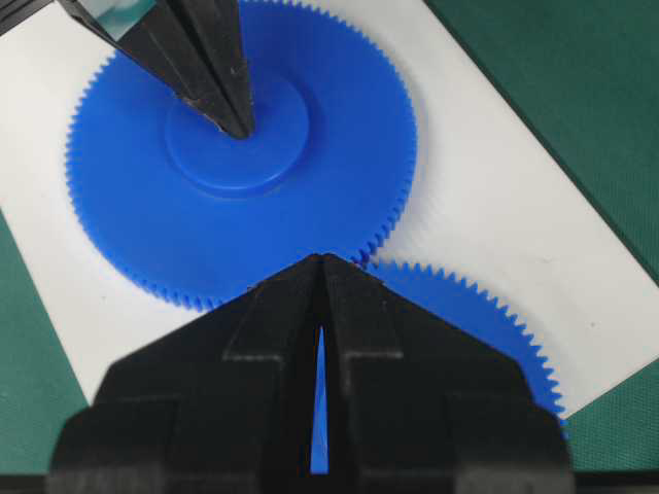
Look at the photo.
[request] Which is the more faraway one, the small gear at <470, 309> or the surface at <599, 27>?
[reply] surface at <599, 27>
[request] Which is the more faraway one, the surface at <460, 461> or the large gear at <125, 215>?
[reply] large gear at <125, 215>
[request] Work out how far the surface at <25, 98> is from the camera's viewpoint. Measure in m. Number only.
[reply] 0.330
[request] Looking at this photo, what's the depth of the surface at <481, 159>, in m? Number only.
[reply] 0.300
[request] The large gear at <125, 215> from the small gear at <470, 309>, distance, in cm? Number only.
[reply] 15.0
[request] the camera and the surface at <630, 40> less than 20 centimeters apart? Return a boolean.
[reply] false
